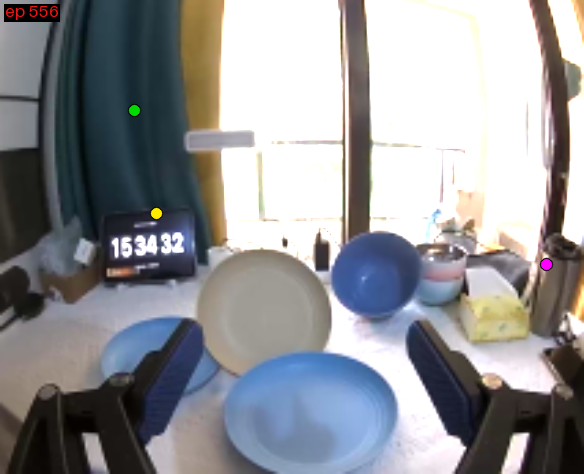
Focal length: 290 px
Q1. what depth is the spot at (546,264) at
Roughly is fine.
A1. Around 13 inches

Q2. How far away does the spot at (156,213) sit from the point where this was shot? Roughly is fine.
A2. Around 26 inches

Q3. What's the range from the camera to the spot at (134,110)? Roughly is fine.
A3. Around 23 inches

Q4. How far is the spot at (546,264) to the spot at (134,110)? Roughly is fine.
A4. Around 36 inches

